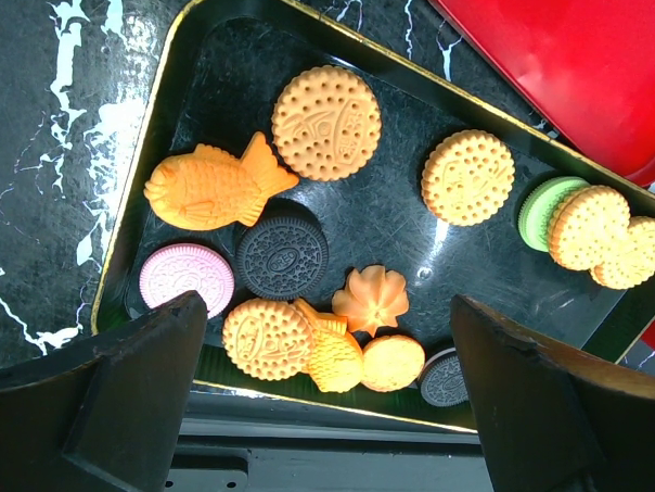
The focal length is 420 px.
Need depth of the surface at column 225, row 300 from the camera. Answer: About 215 mm.
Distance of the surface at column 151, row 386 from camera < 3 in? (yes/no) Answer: No.
